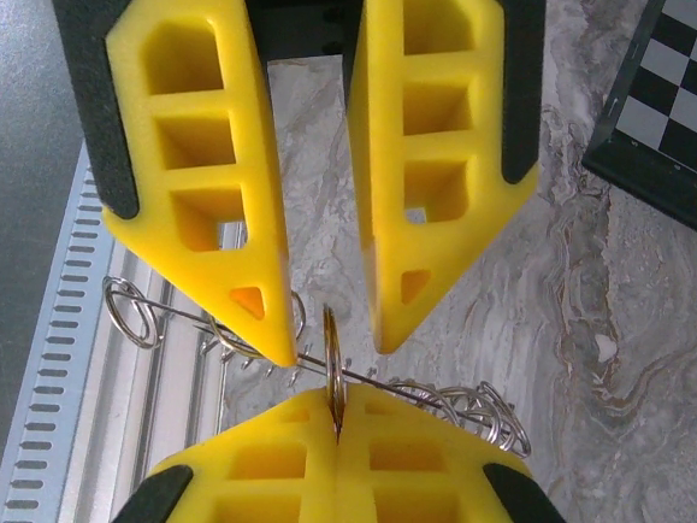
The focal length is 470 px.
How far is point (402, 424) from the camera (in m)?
0.07
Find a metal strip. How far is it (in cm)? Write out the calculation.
Pixel: (34, 465)
Edge pixels: (35, 335), (90, 349)
Size in the image = √((90 − 35)² + (349 − 335)²) = 57 px
Physical size ≈ 3.8 cm
Distance = focal length × physical size / size in the image = 470 × 3.8 / 57 = 31.3 cm
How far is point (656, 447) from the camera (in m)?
0.34
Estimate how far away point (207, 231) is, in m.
0.09
